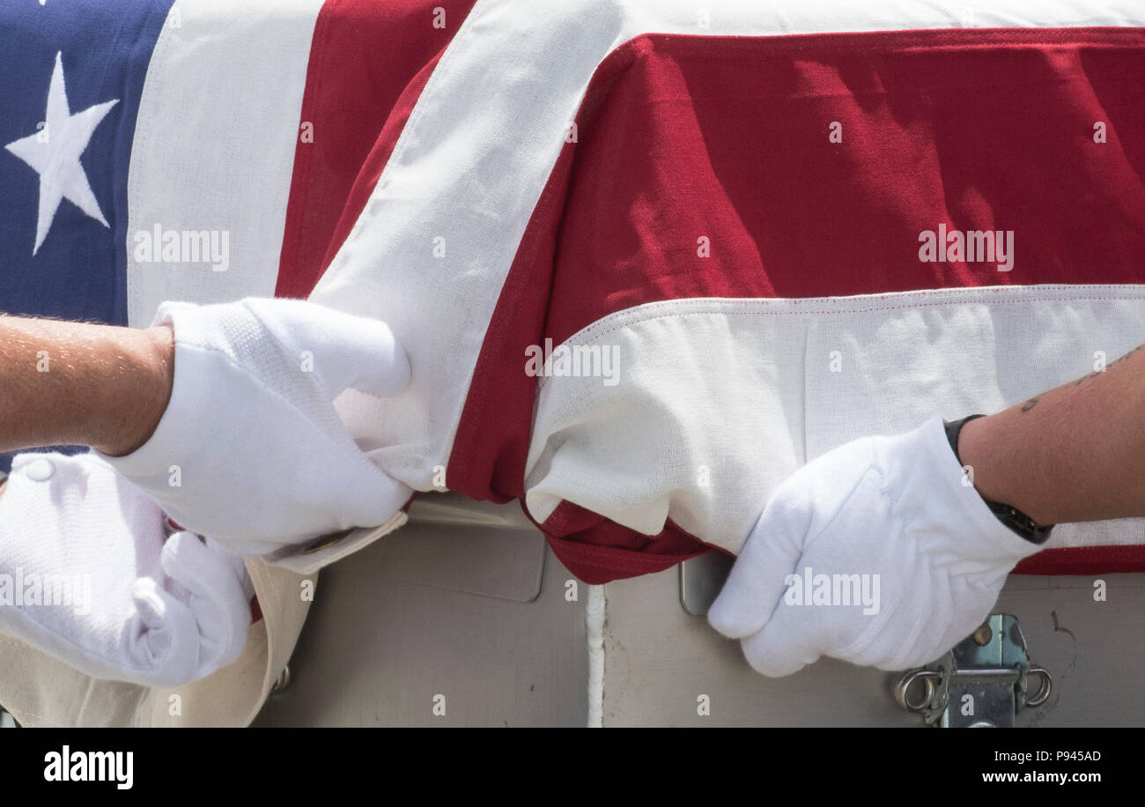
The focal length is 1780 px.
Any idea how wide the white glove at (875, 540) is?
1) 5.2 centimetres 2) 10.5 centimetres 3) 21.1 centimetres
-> 2
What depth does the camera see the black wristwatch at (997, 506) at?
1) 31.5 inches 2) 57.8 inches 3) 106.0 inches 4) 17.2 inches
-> 1
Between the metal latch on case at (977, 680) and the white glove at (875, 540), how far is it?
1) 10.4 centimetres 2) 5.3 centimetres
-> 1
